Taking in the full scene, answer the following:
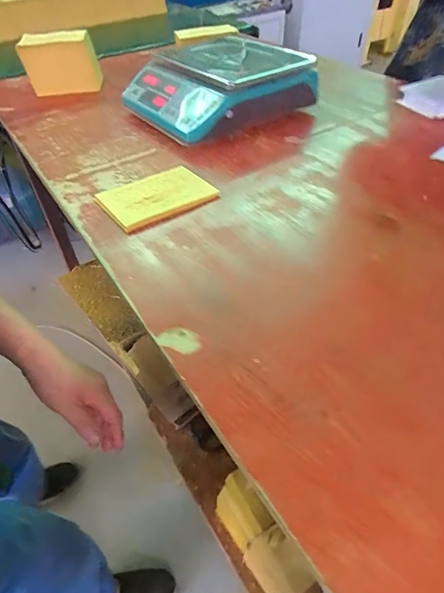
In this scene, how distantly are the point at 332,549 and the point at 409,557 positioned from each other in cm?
5.3

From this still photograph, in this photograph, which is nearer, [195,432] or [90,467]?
[195,432]

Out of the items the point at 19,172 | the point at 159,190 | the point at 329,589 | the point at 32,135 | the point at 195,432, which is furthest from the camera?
the point at 19,172

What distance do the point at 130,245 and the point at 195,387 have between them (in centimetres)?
23.7

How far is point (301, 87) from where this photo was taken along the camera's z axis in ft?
2.556

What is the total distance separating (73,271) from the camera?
4.088 feet

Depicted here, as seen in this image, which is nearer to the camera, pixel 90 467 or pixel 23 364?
pixel 23 364

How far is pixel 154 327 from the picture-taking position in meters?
0.400

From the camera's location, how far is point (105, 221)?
537 millimetres

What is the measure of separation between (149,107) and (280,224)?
0.414m

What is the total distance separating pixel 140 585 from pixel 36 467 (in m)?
0.394

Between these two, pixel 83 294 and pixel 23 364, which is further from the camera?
pixel 83 294

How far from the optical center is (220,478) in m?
0.803

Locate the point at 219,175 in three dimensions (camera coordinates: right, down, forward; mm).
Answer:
(-4, -203, 622)

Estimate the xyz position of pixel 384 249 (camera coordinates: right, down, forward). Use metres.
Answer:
(0.211, -0.061, 0.480)

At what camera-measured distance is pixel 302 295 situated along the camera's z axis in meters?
0.440

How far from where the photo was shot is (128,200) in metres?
0.567

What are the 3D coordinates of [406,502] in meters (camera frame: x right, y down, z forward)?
(0.138, 0.153, 0.275)

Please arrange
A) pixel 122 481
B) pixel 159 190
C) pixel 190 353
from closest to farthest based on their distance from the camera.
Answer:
pixel 190 353 < pixel 159 190 < pixel 122 481

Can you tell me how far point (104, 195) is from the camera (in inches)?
23.18

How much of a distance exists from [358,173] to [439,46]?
0.612 m

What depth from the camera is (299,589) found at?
477mm
